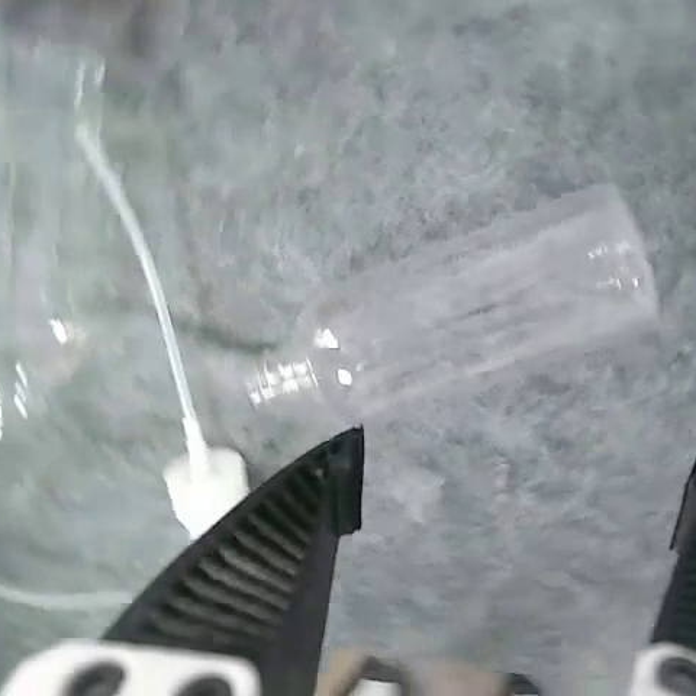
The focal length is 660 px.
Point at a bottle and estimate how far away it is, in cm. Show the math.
Pixel: (553, 279)
Edges: (246, 384), (644, 252)
Apparent span = √((644 − 246)² + (384 − 252)²) = 419 px
Physical span ≈ 12.9 cm
Distance from the camera = focal length × physical span / apparent span = 660 × 12.9 / 419 = 20.3 cm
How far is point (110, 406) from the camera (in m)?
0.217
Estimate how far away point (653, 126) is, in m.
0.181
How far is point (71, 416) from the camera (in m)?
0.220
